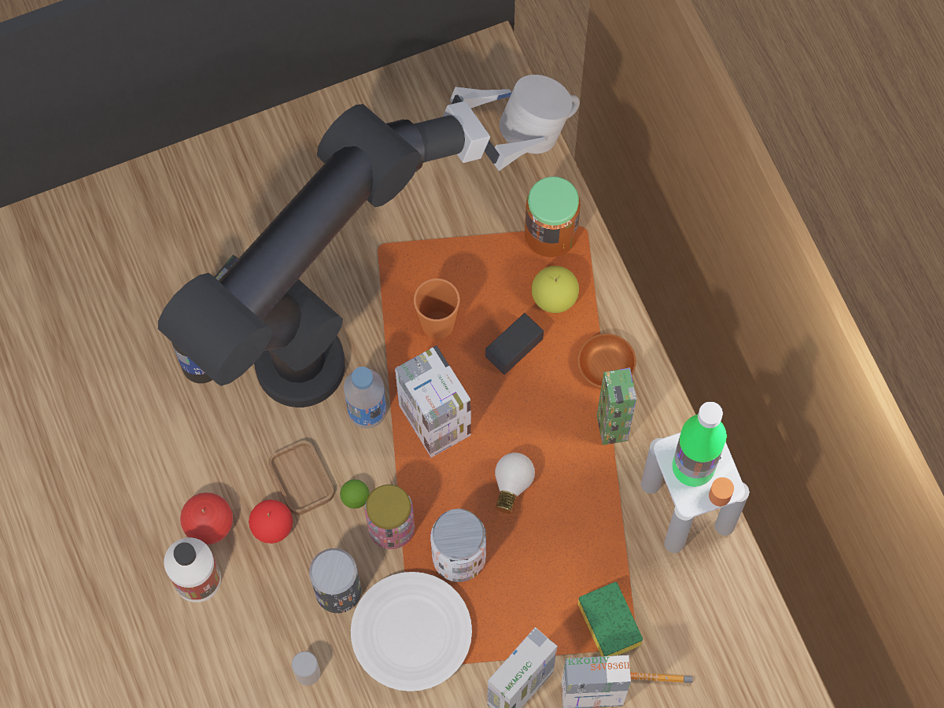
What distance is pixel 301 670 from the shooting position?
2.975 meters

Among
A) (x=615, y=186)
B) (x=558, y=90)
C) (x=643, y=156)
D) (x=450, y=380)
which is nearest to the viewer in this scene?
(x=450, y=380)

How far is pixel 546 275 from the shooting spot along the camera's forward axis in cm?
317.8

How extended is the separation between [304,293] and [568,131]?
144.4cm

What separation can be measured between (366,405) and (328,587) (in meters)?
0.276

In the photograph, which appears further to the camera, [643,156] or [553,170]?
[643,156]

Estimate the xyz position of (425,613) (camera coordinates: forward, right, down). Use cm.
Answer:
(306.2, -6.7, 37.1)

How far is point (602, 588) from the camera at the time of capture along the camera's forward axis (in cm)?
304.1

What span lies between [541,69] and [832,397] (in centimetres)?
153.6

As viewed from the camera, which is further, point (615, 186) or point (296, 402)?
point (615, 186)

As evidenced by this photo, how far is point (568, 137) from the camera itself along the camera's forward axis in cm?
431.0

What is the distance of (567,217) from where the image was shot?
123.42 inches

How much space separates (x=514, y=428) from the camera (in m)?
3.162

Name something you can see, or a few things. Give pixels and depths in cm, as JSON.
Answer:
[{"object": "cup", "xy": [436, 307], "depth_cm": 321.0}, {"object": "sponge", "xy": [610, 621], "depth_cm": 302.4}]

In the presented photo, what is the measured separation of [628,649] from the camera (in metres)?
3.034

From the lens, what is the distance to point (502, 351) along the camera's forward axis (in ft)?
10.371

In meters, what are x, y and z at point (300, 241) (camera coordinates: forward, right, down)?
(2.896, -0.233, -0.153)

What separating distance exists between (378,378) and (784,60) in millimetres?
1638
